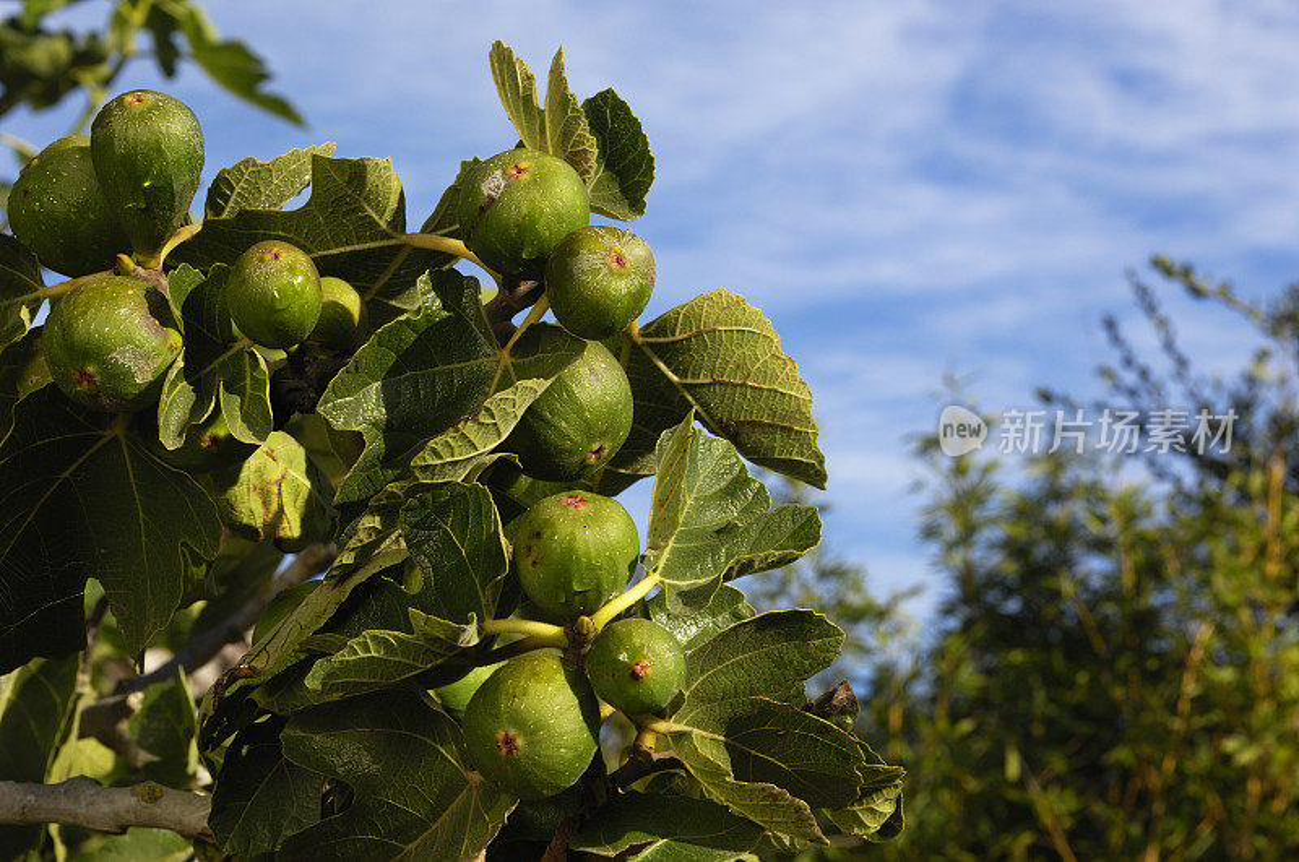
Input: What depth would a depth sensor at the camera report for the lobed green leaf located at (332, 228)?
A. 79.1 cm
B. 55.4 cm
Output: B
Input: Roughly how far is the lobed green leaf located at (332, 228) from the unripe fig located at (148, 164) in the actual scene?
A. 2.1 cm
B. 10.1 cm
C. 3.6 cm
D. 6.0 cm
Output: D
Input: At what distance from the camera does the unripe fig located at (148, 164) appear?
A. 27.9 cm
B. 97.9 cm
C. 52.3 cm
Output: C
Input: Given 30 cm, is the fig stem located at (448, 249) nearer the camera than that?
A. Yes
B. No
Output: B
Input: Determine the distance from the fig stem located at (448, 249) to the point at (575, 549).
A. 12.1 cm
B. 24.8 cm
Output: A
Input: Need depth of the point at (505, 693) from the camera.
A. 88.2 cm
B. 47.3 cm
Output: B
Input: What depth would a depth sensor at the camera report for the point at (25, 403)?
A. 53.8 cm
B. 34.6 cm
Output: A
